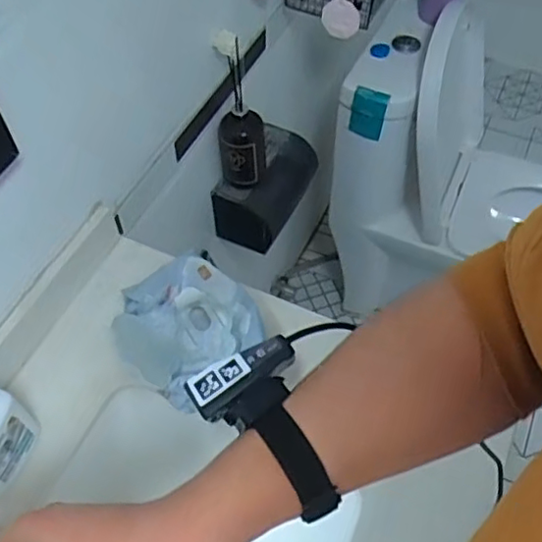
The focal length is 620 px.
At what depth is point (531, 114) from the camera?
2502 millimetres

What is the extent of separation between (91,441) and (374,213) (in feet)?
3.105

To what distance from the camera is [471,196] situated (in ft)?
5.298

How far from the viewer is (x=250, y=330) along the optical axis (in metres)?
0.730

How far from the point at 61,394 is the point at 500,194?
1.283m

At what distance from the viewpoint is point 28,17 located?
1.274 m

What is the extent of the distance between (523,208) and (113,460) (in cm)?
128.7

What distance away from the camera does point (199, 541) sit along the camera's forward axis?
13.75 inches

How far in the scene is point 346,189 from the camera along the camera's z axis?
4.800 feet

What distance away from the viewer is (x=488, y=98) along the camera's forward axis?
2.519m

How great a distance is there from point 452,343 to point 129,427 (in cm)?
53.1

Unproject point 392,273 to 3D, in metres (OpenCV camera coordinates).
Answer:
(0.322, 0.007, 1.648)

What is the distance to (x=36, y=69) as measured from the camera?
1.320 meters

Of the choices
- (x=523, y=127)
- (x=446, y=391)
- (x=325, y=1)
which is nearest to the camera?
(x=446, y=391)

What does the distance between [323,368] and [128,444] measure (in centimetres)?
46.4

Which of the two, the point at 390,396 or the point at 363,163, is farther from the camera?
the point at 363,163

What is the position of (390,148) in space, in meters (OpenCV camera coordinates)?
(0.256, -0.262, 1.333)

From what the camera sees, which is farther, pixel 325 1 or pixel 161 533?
pixel 325 1

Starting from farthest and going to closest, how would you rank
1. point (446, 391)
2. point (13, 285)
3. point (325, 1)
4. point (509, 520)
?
1. point (13, 285)
2. point (325, 1)
3. point (446, 391)
4. point (509, 520)

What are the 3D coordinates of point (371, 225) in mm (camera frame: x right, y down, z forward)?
(246, -111, 1517)

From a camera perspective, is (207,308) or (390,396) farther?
(207,308)

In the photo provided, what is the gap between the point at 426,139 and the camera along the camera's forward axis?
1516 mm

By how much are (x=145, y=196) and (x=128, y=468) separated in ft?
2.495
